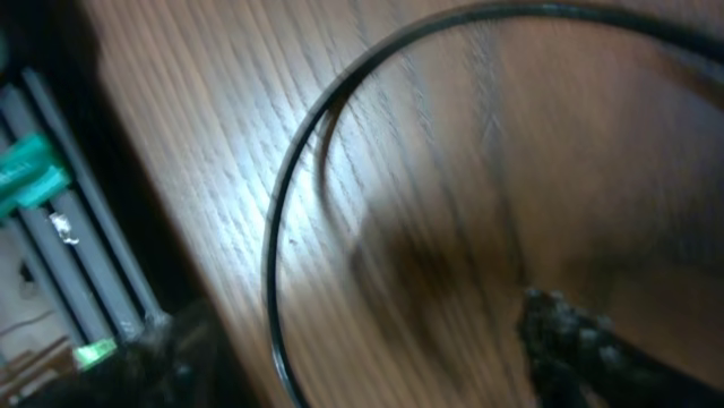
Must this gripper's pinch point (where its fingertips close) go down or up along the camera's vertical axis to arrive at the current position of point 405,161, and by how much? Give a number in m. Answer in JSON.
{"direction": "up", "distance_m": 0.049}

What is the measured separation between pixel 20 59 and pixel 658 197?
8.94 inches

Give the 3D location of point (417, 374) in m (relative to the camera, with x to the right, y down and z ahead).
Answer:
(0.023, 0.065, 0.139)

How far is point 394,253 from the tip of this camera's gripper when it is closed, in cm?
4.3

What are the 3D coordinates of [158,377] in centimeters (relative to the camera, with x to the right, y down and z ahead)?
(-3.7, 3.3, 6.8)

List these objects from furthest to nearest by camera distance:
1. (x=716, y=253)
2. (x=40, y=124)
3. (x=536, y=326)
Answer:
1. (x=40, y=124)
2. (x=716, y=253)
3. (x=536, y=326)

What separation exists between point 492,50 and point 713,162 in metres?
0.068

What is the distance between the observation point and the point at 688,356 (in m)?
0.112

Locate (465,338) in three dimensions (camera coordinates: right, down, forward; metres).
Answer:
(0.038, 0.049, 0.131)

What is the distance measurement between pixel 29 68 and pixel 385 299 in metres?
0.164

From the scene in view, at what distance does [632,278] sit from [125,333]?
191 millimetres

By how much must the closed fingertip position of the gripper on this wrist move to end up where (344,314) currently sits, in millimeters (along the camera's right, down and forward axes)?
(-5, 9, 48)

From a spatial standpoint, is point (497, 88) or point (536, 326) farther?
point (497, 88)

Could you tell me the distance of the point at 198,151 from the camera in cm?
14.7

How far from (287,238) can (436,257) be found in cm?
5.7

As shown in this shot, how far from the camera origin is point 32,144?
138mm

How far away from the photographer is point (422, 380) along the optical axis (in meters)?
0.139

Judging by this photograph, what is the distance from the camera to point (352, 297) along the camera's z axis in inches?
5.52

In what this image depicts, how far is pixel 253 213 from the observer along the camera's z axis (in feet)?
0.477

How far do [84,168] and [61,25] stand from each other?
0.215ft

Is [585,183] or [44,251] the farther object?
[44,251]

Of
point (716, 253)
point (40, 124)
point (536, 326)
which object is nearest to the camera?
point (536, 326)

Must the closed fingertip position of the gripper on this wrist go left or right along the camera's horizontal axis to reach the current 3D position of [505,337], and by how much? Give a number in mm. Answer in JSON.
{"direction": "right", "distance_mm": 51}

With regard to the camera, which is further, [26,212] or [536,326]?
[26,212]

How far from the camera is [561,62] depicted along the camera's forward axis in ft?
0.349

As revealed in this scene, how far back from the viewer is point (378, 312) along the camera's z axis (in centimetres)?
13.8

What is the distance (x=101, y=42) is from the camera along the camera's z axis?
0.151 metres
